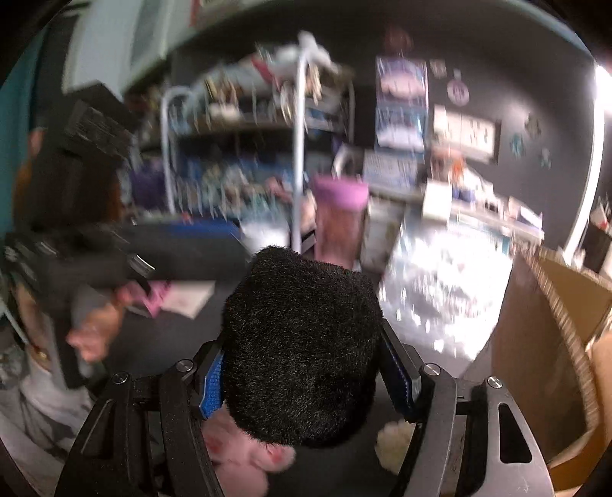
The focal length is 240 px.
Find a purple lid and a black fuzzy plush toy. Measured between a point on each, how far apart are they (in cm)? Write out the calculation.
Purple lid: pixel (342, 192), depth: about 26.5 cm
Black fuzzy plush toy: pixel (301, 344), depth: about 9.1 cm
Offset in the image plane: about 12.1 cm
Depth offset = 26.5 - 9.1 = 17.4 cm
Distance = sqrt(offset in the image plane^2 + depth offset^2) = sqrt(12.1^2 + 17.4^2) = 21.2 cm
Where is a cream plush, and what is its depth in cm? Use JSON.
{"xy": [394, 443], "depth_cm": 14.6}
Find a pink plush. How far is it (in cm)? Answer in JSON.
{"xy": [244, 459], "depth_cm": 12.8}
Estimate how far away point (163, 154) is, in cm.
42.7
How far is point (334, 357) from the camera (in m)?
0.091
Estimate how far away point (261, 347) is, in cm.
8.9
